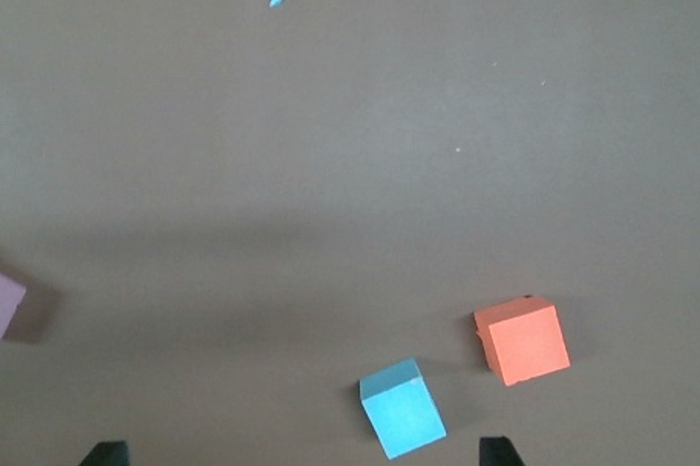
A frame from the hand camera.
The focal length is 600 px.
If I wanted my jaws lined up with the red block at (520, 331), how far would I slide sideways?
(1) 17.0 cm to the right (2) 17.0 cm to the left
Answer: (1)
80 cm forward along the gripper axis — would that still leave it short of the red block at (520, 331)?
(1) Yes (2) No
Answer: (2)
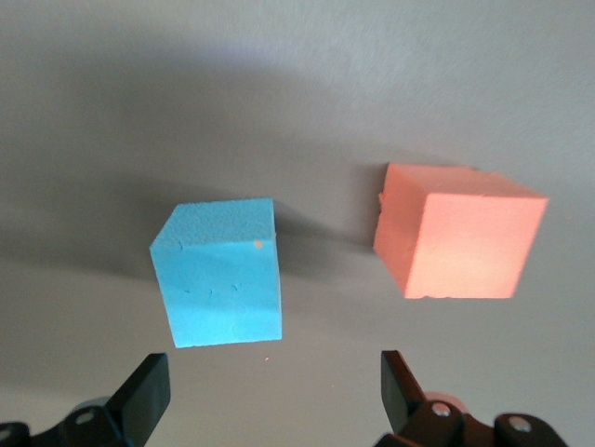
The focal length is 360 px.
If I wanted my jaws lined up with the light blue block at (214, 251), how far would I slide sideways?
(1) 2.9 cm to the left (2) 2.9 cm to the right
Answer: (1)
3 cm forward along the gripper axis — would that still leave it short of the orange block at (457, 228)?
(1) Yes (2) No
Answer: (2)
